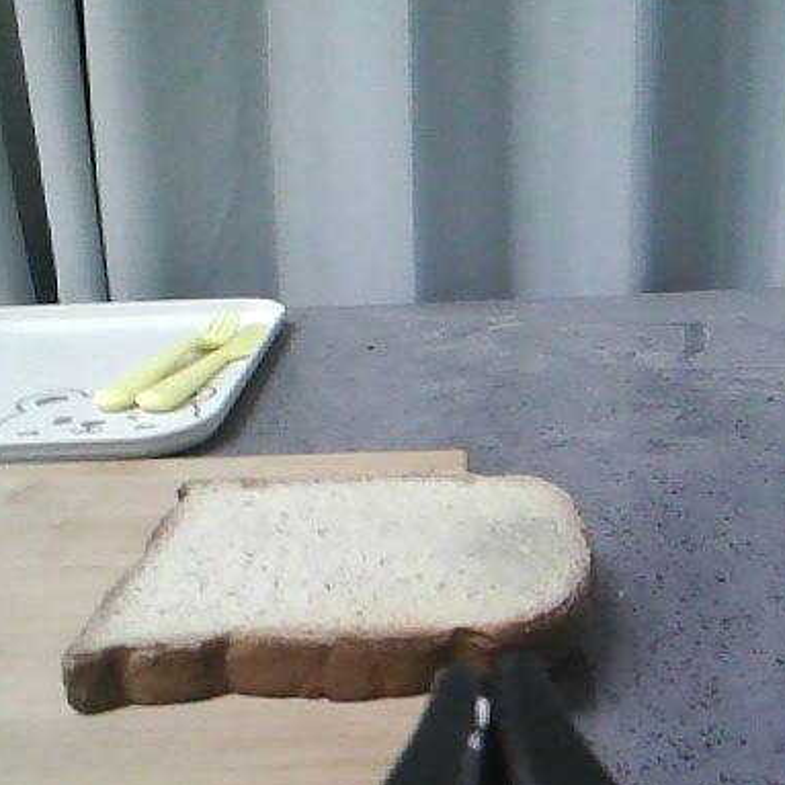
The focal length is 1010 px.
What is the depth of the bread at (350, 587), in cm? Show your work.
True size ≈ 13.7 cm
Edges: (105, 599), (591, 576)
Apparent size = √((591 − 105)² + (599 − 576)²) = 487 px
Distance = focal length × true size / apparent size = 1010 × 13.7 / 487 = 28.4 cm
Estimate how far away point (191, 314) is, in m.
0.691
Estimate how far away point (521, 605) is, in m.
0.272
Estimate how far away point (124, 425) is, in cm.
50.5
